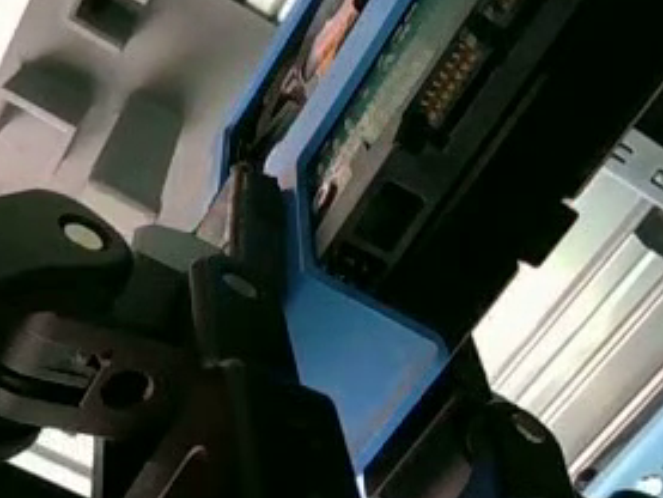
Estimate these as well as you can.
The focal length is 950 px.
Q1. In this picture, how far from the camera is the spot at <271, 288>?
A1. 12.4 centimeters

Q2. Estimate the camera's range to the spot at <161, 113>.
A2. 46.6 centimeters

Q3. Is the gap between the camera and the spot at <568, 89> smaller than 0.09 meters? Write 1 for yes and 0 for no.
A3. 0

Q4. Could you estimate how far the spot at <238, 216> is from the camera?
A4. 14.8 centimeters

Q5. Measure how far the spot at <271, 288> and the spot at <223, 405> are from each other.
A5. 3.3 centimeters

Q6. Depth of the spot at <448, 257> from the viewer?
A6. 13.9 centimeters

